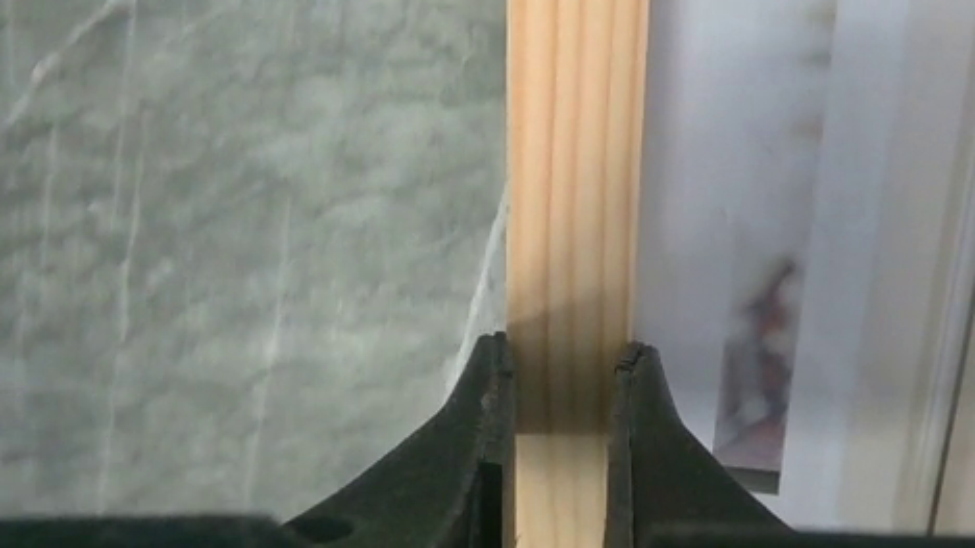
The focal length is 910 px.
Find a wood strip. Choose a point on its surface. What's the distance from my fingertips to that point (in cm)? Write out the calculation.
Where the fingertips would meet: at (577, 361), depth ~ 14.9 cm
Wood strip: at (582, 65), depth ~ 12.5 cm
Ahead = object depth - fingertip depth = 12.5 - 14.9 = -2.4 cm
Right of the fingertips ~ 0.2 cm
Down from the fingertips ~ -4.4 cm
Total distance = sqrt(ahead**2 + right**2 + down**2) = sqrt((-2.4)**2 + 0.2**2 + (-4.4)**2) = 5.0 cm
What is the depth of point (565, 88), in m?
0.12
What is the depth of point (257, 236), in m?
0.19
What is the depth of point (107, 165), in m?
0.19
